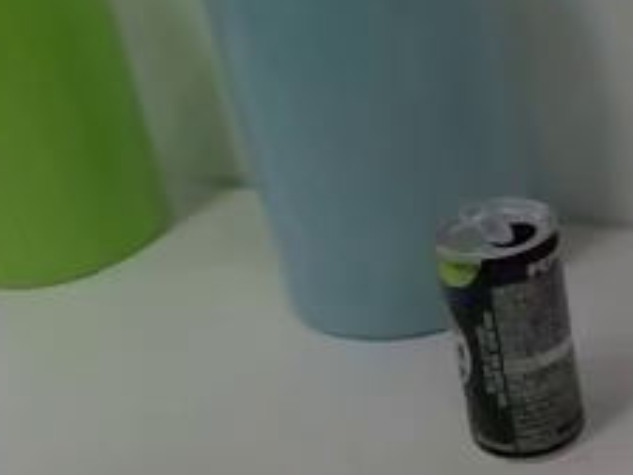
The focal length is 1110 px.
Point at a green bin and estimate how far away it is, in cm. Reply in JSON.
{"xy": [18, 82], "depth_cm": 69.6}
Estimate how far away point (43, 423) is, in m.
0.590
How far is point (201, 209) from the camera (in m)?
0.828
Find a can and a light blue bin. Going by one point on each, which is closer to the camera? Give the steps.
Can: at (504, 296), depth ~ 44.4 cm
Light blue bin: at (364, 71), depth ~ 53.1 cm
Compare the depths: 44.4 < 53.1
Closer: can
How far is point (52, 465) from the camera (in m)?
0.550
